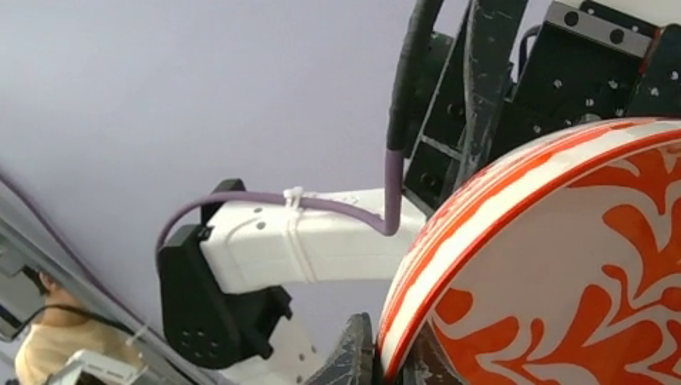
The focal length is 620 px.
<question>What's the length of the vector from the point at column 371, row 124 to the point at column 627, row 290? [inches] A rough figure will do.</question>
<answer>26 in</answer>
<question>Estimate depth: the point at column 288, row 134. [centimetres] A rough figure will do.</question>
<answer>81 cm</answer>
